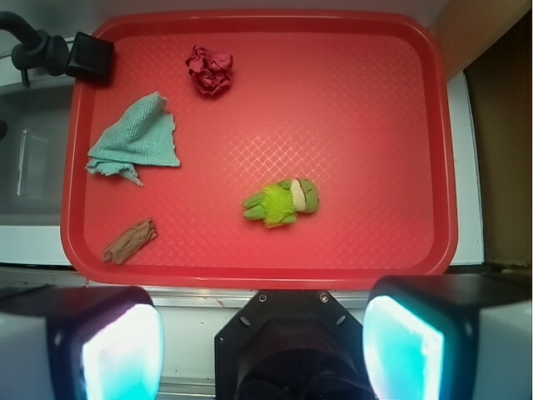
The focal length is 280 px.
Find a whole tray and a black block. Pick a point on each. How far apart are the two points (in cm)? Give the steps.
Whole tray: at (257, 271), depth ≈ 28.8 cm
Black block: at (90, 57), depth ≈ 28.9 cm
Gap in the image plane ≈ 29.7 cm
Depth gap = 28.9 - 28.8 = 0.1 cm
Distance = sqrt(gap in the image plane^2 + depth gap^2) = sqrt(29.7^2 + 0.1^2) = 29.7 cm
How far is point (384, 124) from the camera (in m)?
0.301
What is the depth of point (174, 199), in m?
0.302
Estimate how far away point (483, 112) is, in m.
0.287
